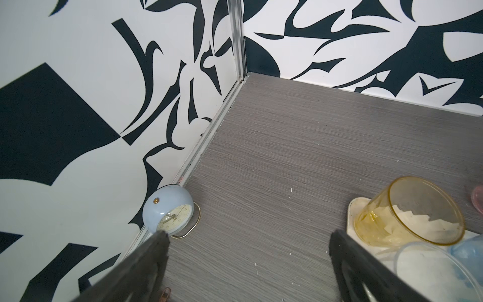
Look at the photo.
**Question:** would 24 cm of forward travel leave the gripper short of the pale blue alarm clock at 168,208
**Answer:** no

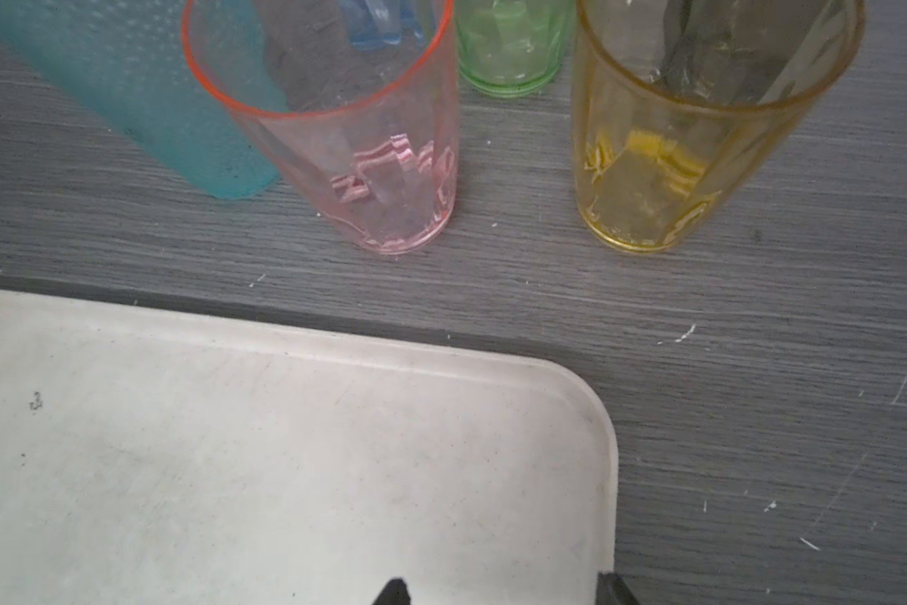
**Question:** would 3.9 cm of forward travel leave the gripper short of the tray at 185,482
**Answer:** yes

